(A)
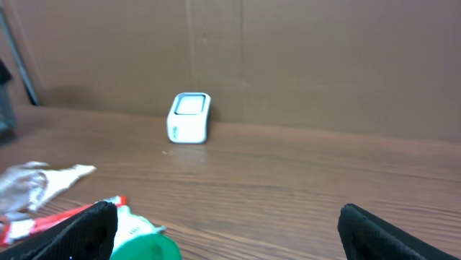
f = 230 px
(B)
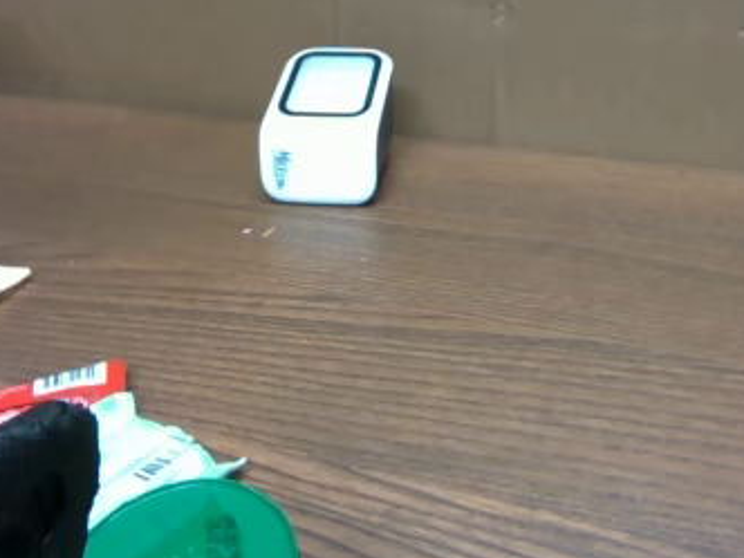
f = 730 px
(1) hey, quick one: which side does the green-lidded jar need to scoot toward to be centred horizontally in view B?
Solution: right
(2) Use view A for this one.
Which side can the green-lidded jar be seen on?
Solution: left
